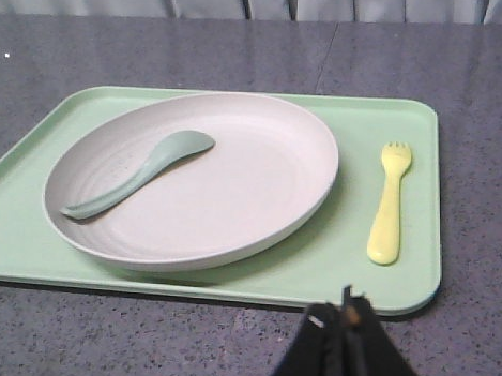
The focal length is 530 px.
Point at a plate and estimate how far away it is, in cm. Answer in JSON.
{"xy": [231, 201], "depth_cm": 42.0}
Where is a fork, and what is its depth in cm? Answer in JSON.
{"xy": [395, 155], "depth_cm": 45.0}
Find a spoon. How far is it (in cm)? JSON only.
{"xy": [181, 145], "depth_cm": 46.0}
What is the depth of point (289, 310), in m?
0.337
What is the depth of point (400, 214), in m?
0.402
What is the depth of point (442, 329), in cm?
32.1
